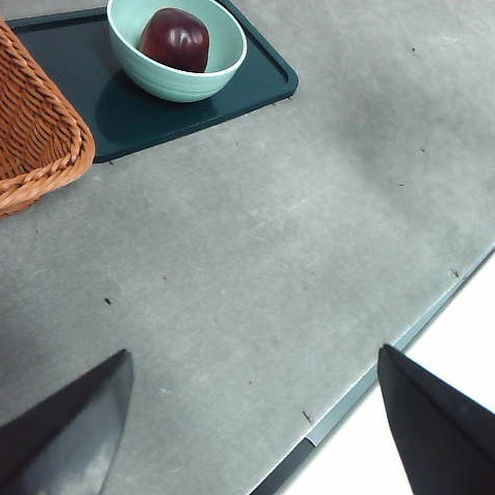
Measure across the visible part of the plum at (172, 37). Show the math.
Actual size ≈ 5.6 cm
Endpoints: (144, 30), (209, 47)
Size in the image = √((209 − 144)² + (47 − 30)²) = 67 px
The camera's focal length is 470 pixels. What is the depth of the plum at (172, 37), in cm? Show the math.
Depth = focal length × actual size / size in the image = 470 × 5.6 / 67 = 39.3 cm
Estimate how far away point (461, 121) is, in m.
0.60
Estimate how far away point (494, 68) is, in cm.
70.9
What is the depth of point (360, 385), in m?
0.36
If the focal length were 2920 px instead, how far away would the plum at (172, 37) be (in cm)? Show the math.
Depth = focal length × actual size / size in the image = 2920 × 5.6 / 67 = 244.1 cm
